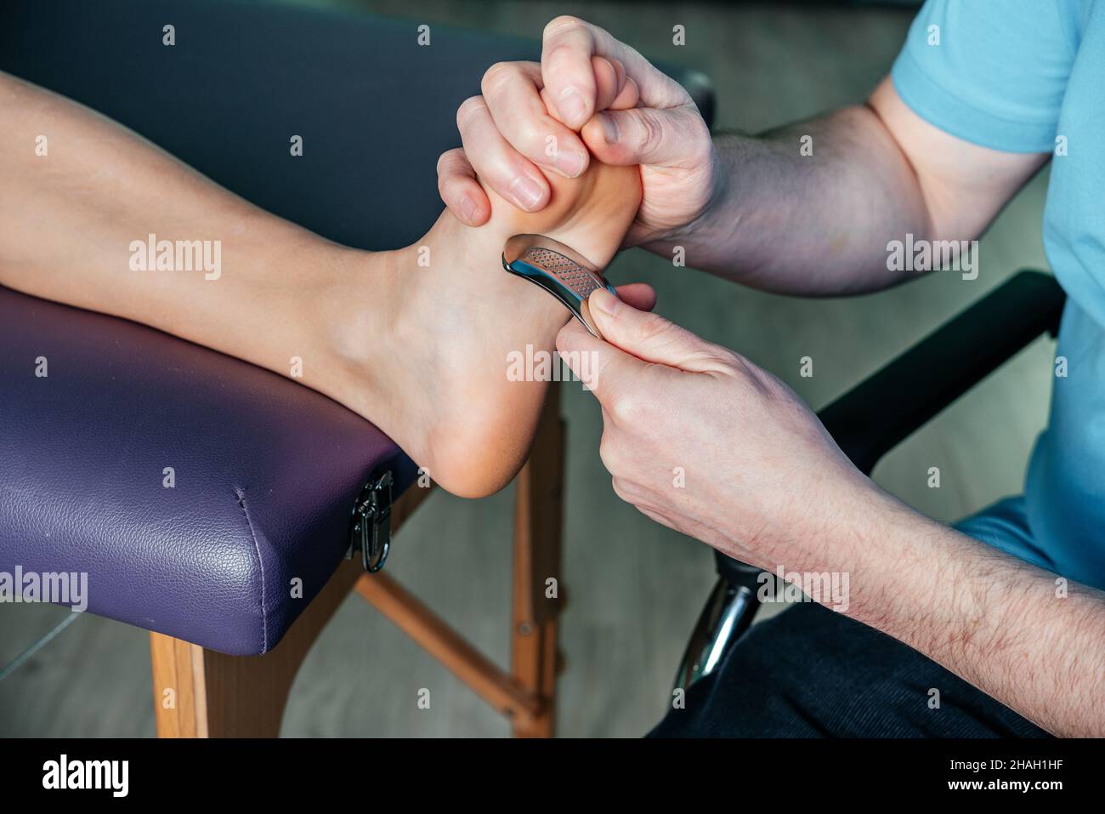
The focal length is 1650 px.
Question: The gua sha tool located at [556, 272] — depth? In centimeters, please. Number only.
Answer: 72.4

